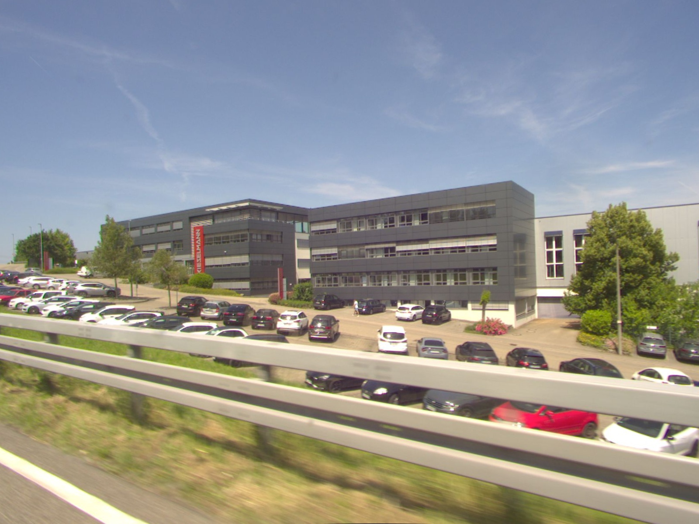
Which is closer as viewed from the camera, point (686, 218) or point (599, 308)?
point (599, 308)

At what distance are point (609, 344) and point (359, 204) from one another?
3034cm

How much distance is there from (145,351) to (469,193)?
4242 cm

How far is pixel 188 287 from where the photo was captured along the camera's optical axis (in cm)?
6068

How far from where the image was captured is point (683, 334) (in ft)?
109

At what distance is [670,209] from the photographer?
41488 mm

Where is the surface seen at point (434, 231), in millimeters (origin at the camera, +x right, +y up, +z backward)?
(9215, 3190, -46225)

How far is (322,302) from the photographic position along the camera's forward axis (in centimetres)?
4754

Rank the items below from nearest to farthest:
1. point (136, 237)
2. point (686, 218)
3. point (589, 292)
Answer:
point (686, 218) → point (589, 292) → point (136, 237)

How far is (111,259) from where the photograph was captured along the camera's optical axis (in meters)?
47.3

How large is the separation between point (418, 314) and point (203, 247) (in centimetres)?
4101

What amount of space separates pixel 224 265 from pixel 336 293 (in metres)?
22.4

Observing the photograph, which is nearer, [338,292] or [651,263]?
[651,263]

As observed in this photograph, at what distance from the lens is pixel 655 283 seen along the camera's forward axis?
35.6 metres

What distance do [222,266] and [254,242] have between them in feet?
24.1

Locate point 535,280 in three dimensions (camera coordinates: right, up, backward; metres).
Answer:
(21.80, -2.11, -48.99)

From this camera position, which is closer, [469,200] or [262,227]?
[469,200]

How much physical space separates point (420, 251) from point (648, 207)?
81.0 feet

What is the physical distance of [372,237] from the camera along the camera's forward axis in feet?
167

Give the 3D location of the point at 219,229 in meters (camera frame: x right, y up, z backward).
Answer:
(-20.18, 4.92, -68.09)

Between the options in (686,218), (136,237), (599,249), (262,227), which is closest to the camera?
(599,249)

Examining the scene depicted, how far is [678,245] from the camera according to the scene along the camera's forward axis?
4111 centimetres

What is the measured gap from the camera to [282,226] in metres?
69.0
